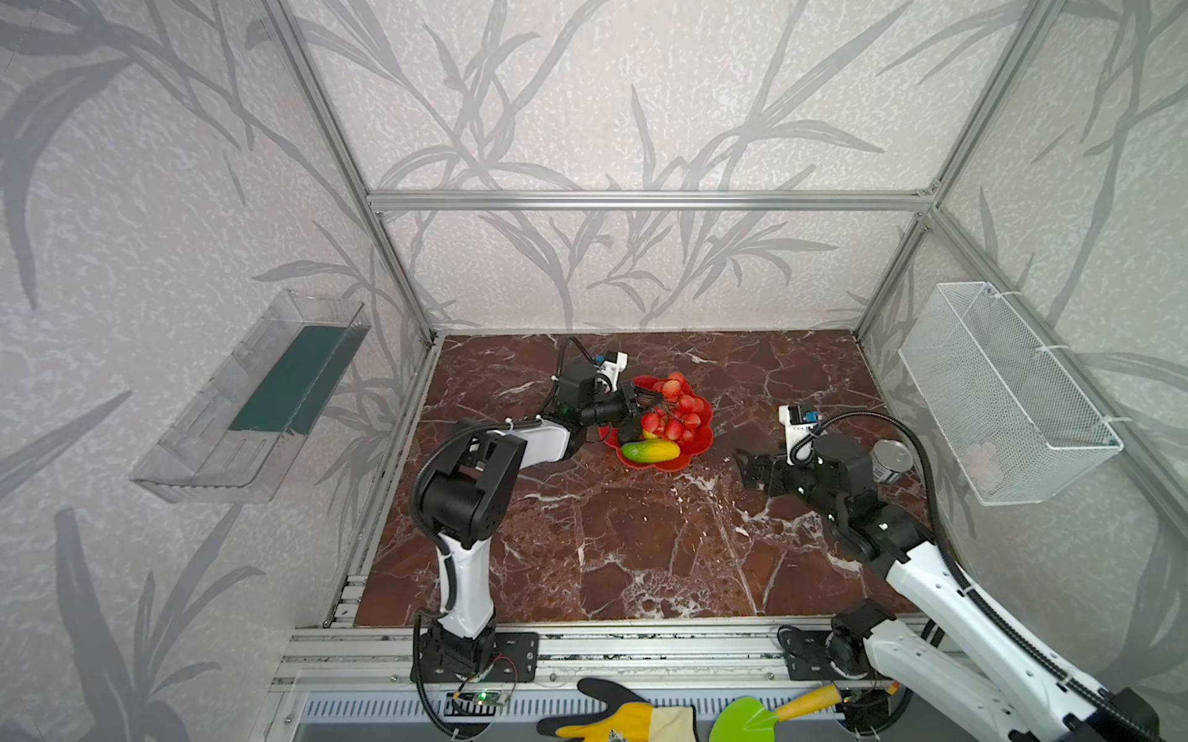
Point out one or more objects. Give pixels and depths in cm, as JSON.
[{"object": "white wire mesh basket", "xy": [1012, 439], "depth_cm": 77.7}, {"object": "green circuit board", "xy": [483, 697], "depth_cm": 71.7}, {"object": "metal tin can", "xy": [889, 457], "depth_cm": 94.0}, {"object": "yellow black work glove", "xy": [625, 716], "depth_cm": 68.3}, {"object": "green toy shovel", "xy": [742, 719], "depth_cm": 70.0}]
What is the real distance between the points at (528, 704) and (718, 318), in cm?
95.2
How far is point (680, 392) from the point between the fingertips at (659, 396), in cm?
4.3
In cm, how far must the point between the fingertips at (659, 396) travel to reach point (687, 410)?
6.3
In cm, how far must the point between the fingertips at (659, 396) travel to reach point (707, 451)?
16.1
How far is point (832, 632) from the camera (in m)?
0.678
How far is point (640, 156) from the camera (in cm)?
92.2
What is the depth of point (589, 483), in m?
0.961
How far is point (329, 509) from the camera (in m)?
0.879
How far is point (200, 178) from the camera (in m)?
0.610
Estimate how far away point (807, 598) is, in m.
0.818
